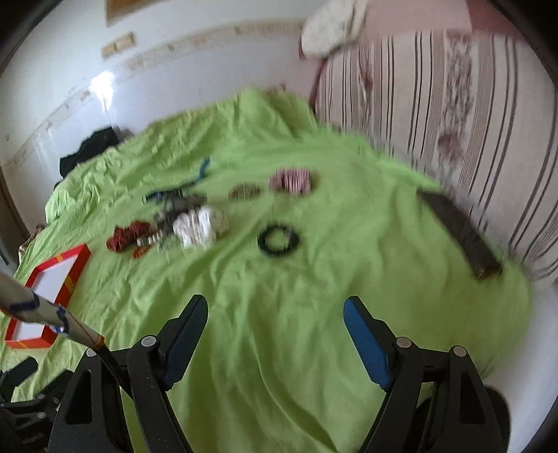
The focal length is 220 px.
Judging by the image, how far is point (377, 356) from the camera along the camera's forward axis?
0.224ft

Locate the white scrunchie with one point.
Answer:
(201, 225)

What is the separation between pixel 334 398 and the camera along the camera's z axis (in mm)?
126

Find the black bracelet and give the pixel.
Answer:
(278, 240)

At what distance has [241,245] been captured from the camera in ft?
0.933

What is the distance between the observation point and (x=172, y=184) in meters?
0.535

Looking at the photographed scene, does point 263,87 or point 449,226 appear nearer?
point 449,226

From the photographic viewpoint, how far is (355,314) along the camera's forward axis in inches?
3.75

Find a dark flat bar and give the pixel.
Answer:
(460, 233)

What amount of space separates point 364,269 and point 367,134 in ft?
1.281

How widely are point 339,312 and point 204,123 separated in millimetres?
651

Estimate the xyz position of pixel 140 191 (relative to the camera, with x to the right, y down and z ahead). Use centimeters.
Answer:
(-39.7, -14.3, 52.6)

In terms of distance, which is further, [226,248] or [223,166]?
[223,166]

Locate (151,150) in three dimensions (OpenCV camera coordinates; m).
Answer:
(-0.388, -0.283, 0.547)

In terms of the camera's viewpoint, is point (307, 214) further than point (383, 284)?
Yes

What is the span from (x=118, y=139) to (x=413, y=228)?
1113 mm

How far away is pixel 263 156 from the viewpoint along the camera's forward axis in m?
0.497

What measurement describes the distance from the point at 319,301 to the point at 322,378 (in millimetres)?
72

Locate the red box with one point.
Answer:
(52, 282)

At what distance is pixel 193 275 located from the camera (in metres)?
0.252

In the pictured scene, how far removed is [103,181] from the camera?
1.735 feet
